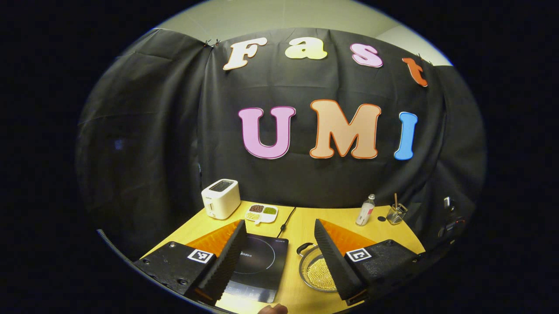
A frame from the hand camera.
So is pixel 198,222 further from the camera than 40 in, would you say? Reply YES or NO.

NO.

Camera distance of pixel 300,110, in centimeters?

60.1 cm.

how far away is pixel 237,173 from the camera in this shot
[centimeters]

76.3 cm.

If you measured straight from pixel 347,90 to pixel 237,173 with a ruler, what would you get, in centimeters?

76.1 cm.

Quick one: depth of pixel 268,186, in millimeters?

741 mm.

